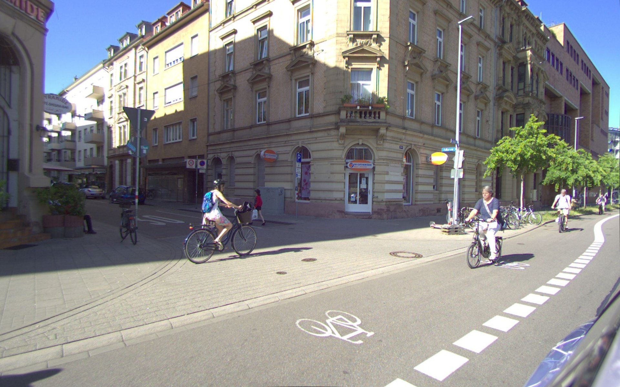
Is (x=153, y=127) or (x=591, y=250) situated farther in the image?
(x=153, y=127)

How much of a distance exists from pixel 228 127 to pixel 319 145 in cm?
859

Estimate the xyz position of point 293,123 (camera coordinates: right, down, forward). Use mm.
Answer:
(-693, -3646, 18135)

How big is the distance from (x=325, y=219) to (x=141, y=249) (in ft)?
29.3

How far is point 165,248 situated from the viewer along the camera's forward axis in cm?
823

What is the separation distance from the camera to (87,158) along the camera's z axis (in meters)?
39.3

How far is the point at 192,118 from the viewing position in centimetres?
2550

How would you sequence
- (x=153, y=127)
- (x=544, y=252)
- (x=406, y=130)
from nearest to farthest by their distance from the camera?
(x=544, y=252) → (x=406, y=130) → (x=153, y=127)

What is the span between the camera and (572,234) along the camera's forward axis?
12533mm

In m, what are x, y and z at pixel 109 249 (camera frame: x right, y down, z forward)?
(-4.68, 1.37, 7.65)

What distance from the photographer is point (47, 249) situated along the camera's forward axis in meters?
7.32

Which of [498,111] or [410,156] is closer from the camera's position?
[410,156]

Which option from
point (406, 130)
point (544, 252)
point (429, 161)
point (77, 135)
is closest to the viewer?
point (544, 252)

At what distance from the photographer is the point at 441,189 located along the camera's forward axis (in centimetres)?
2000

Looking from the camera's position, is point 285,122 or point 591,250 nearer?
point 591,250

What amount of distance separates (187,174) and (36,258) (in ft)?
65.9

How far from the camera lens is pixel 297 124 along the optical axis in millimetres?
17886

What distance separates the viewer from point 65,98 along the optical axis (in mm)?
10480

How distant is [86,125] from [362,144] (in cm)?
4324

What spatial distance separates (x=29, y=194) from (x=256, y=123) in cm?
1291

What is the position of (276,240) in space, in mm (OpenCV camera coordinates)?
(-889, 1446, 9595)

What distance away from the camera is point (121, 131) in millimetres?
35279

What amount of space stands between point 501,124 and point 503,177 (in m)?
4.15
